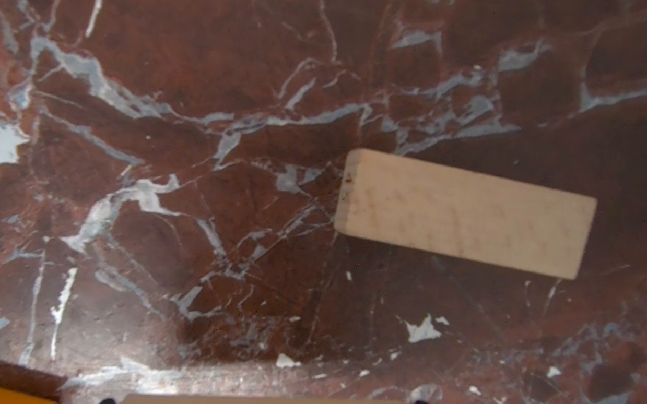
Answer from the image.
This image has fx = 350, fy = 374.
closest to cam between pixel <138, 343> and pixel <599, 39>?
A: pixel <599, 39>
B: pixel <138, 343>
B: pixel <138, 343>
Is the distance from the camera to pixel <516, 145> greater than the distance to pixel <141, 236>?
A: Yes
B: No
A: Yes
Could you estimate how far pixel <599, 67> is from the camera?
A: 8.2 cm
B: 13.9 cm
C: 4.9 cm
B: 13.9 cm
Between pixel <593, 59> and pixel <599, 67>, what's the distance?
0.3 cm
